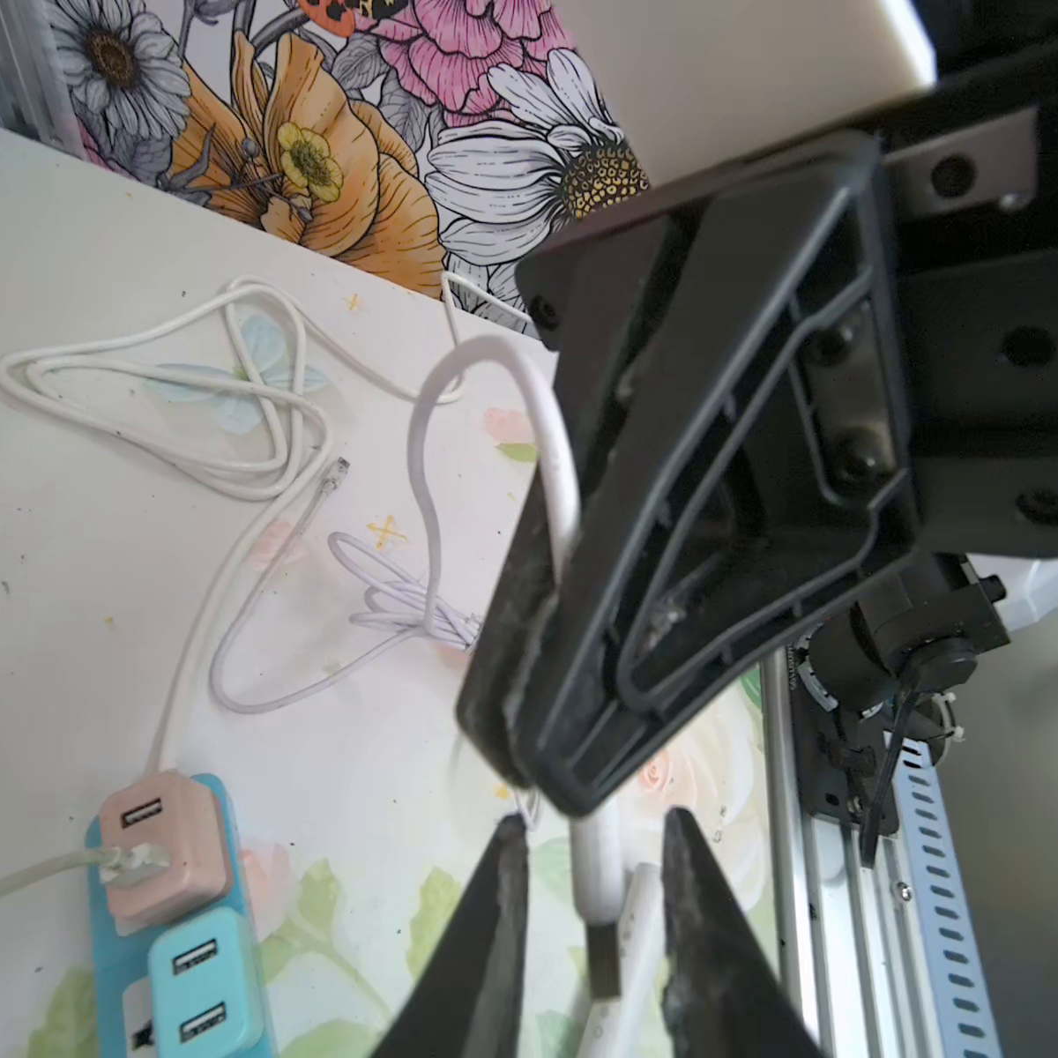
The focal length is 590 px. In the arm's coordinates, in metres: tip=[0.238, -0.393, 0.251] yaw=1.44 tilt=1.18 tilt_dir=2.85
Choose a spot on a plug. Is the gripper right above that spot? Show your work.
Plug: at (204, 967)
Spot straight below the gripper: (602, 848)
Gap right in the picture: about -0.078 m
Gap up in the picture: about -0.007 m
Picture right, in the arm's axes = (cos(yaw), sin(yaw)) = (cos(1.44), sin(1.44)) = (0.130, 0.991)
Picture up, in the arm's axes = (-sin(yaw), cos(yaw)) = (-0.991, 0.130)
Move = gap right * picture right + gap up * picture up = -0.078 * (0.130, 0.991) + (-0.007) * (-0.991, 0.130) = (-0.003, -0.078) m
New position = tip + move = (0.238, -0.393) + (-0.003, -0.078) = (0.235, -0.471) m
Length of the move = sqrt((-0.003)^2 + (-0.078)^2) = 0.078 m
Lined up (within 0.02 m)? 0.078 >= 0.02, so no
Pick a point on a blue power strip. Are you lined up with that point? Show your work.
Blue power strip: at (117, 953)
Spot straight below the gripper: (602, 848)
Gap right in the picture: about -0.115 m
Gap up in the picture: about -0.001 m
Picture right, in the arm's axes = (cos(yaw), sin(yaw)) = (cos(1.44), sin(1.44)) = (0.130, 0.991)
Picture up, in the arm's axes = (-sin(yaw), cos(yaw)) = (-0.991, 0.130)
Move = gap right * picture right + gap up * picture up = -0.115 * (0.130, 0.991) + (-0.001) * (-0.991, 0.130) = (-0.014, -0.114) m
New position = tip + move = (0.238, -0.393) + (-0.014, -0.114) = (0.224, -0.507) m
Length of the move = sqrt((-0.014)^2 + (-0.114)^2) = 0.115 m
Lined up (within 0.02 m)? 0.115 >= 0.02, so no
